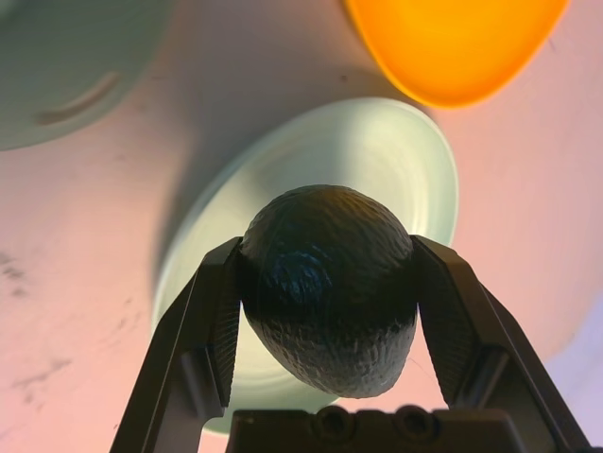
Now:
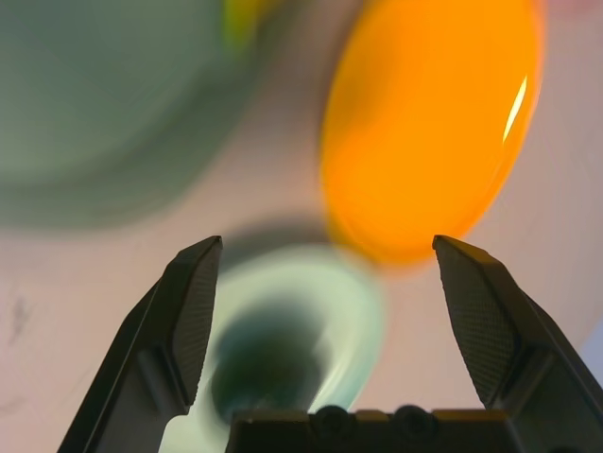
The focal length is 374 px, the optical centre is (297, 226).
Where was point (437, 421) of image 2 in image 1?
on the gripper
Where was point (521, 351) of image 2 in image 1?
on the gripper
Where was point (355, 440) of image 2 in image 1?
on the gripper
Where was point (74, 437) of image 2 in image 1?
on the gripper
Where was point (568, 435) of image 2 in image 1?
on the gripper
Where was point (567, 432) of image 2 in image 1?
on the gripper
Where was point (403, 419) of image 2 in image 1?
on the gripper
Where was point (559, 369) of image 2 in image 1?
on the gripper
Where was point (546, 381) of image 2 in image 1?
on the gripper
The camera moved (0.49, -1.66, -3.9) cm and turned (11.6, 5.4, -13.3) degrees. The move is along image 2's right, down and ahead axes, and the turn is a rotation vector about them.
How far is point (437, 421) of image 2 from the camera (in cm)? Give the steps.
Match in image 1: it moves with the camera, so can't triangulate
Depth by eye ≈ 6.3 cm
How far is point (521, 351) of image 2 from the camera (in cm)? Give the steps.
Match in image 1: it moves with the camera, so can't triangulate
Depth by eye ≈ 7.7 cm
